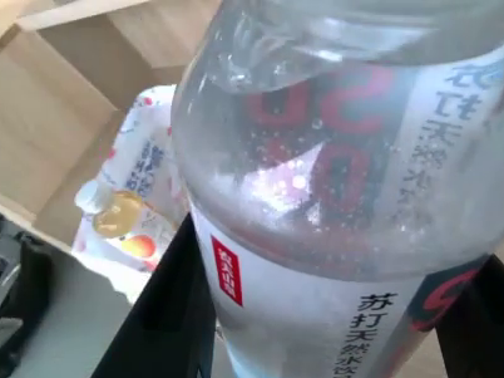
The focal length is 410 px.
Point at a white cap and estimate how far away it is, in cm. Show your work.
Position in the image: (97, 194)
Endpoints: (80, 190), (109, 205)
Apparent size = √((109 - 80)² + (205 - 190)²) = 33 px
Physical size ≈ 3.8 cm
Depth = focal length · physical size / apparent size = 410 · 3.8 / 33 = 47.2 cm
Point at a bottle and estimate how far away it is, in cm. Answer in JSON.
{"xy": [127, 221], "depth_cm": 50.0}
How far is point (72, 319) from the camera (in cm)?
172.3
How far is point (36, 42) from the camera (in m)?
0.839
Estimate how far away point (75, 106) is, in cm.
92.2
